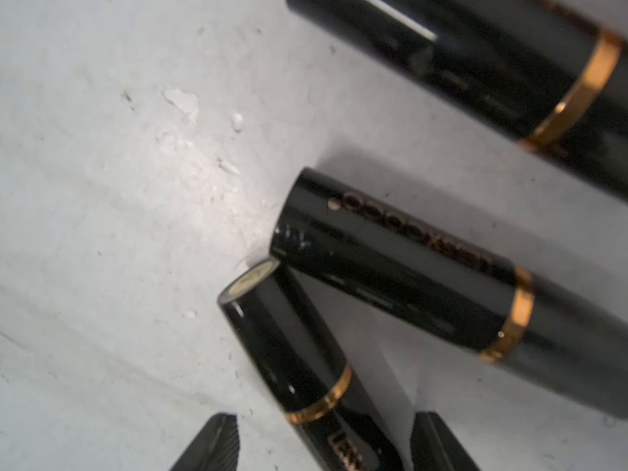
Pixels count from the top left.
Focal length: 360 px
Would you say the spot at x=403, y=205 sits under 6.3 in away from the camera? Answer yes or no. yes
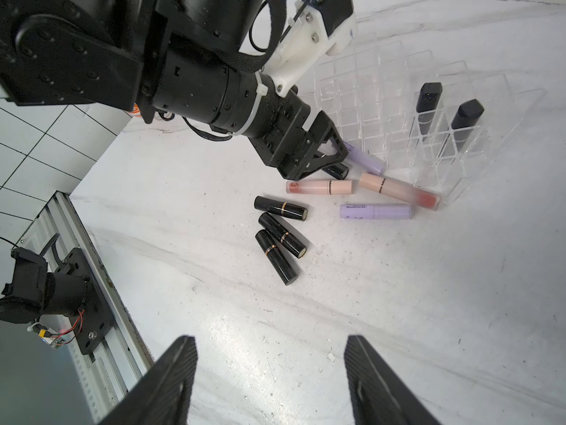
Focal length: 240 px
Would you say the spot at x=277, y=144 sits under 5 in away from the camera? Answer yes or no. no
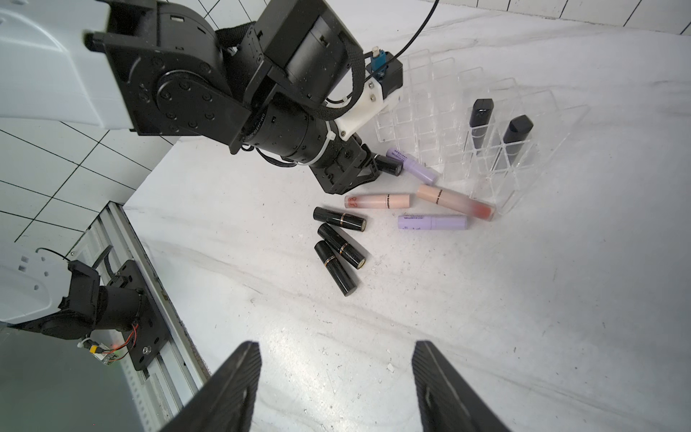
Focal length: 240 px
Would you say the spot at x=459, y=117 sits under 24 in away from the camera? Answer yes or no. yes
